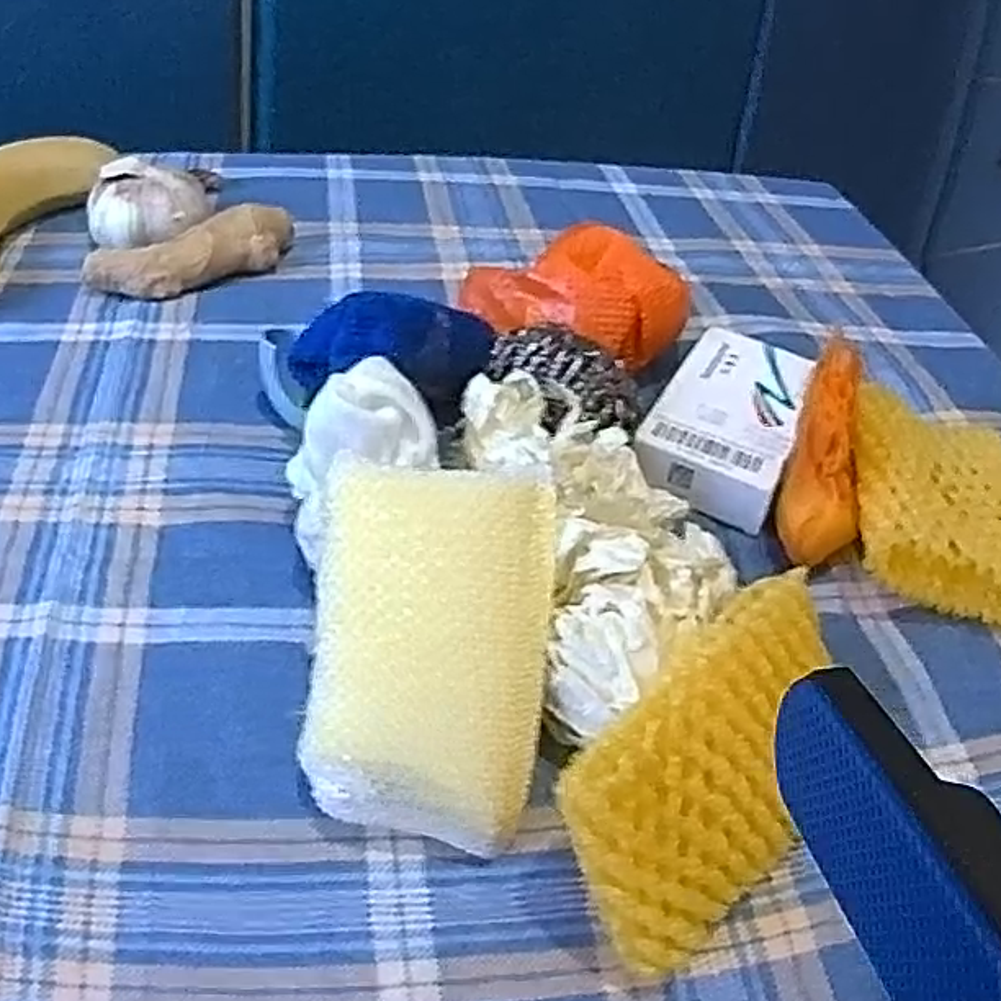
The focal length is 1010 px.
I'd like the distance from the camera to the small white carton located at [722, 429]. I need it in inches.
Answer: 12.5in
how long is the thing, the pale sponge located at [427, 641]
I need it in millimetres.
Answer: 83mm
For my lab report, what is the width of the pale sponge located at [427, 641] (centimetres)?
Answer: 5.1cm
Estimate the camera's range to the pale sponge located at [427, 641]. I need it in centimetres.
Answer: 21.5cm
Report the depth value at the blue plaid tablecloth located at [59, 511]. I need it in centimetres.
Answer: 29.9cm
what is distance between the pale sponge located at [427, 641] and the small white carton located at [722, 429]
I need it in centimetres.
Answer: 15.2cm
